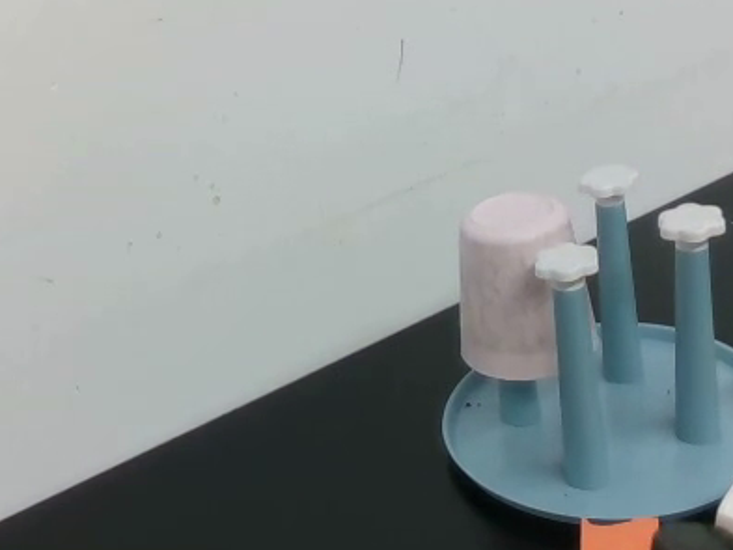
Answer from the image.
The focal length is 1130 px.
Along the viewing direction, how far away is the cup at (x=513, y=286)? Reply in plain English.
=> It's 635 millimeters away.
Where along the depth axis is point (x=36, y=252), counting from the camera? Reply in plain English.
=> Point (x=36, y=252) sits about 656 millimeters away.
Which is the far one, point (x=610, y=463) or point (x=437, y=332)? Reply in plain English.
=> Point (x=437, y=332) sits farther back.
What is the distance between the camera and point (x=590, y=468)? Reply in plain English.
=> Roughly 645 millimeters from the viewpoint.
For this image, determine the depth of point (x=49, y=157). Reply in plain English.
=> Its depth is about 642 millimeters.
More than 390 millimeters between the camera and point (x=245, y=53)? Answer yes or no.
=> yes
How far does point (x=148, y=148) lie from the point of view of this shot? Reply in plain English.
=> I'd say 676 millimeters.
